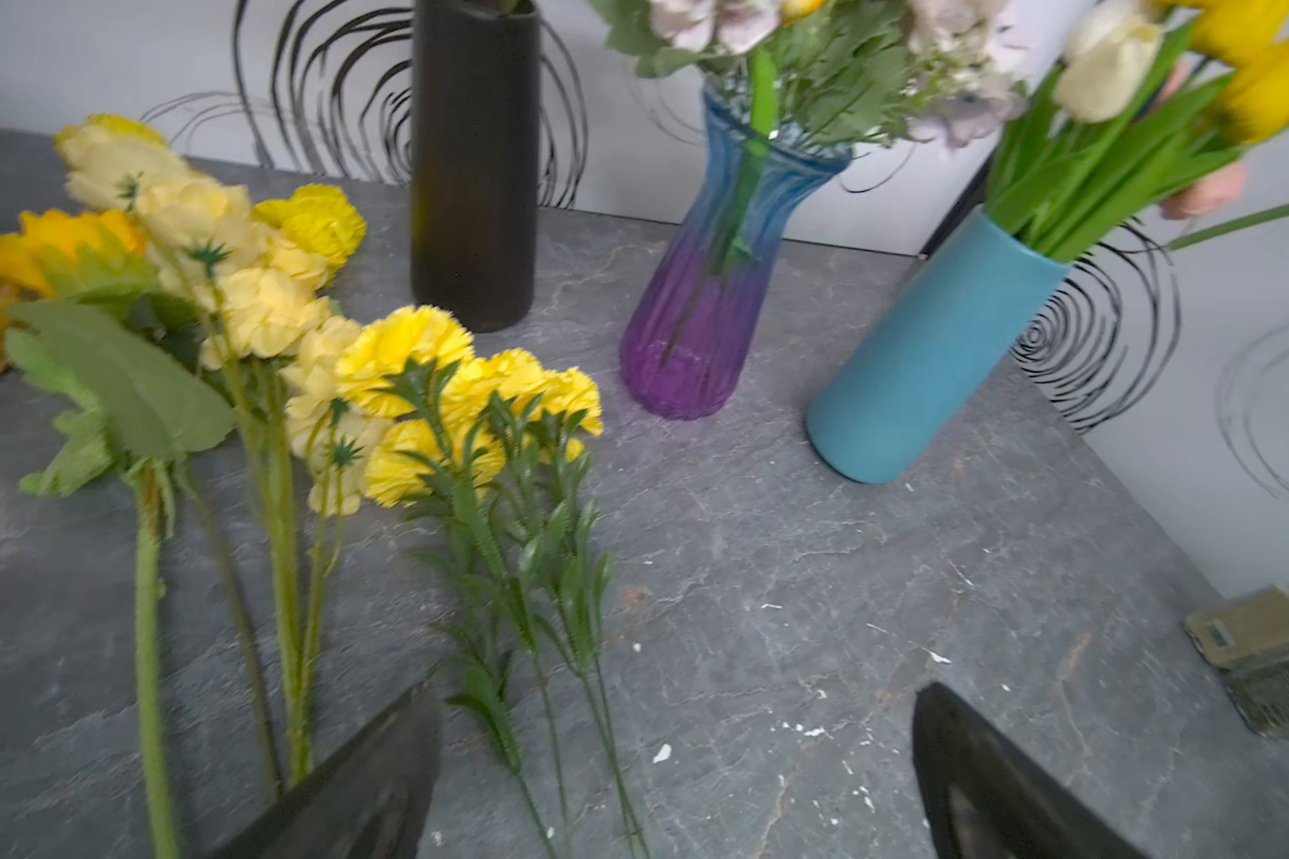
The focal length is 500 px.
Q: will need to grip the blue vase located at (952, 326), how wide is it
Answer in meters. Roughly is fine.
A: 0.08 m
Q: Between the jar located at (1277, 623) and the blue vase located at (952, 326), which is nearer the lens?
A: the blue vase
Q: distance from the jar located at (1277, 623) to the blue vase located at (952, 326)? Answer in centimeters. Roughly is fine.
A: 39 cm
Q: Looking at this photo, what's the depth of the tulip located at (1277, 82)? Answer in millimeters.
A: 244 mm
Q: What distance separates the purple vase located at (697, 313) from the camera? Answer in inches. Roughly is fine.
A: 15 in
